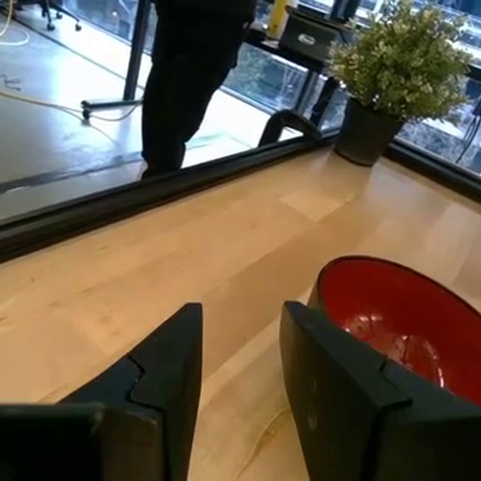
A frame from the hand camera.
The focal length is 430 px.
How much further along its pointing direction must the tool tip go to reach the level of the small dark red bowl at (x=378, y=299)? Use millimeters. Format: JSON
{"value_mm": 159}

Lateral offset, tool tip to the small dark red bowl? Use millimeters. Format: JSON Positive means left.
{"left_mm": -105}

